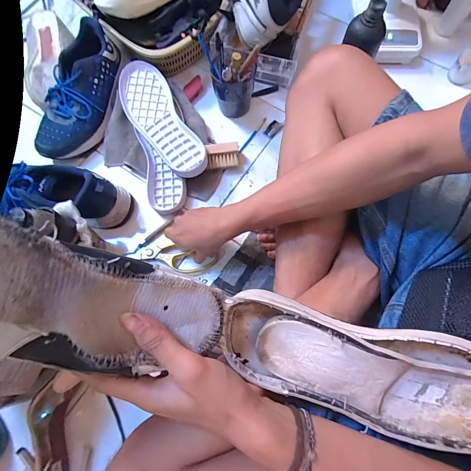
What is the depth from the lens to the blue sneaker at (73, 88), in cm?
59.7
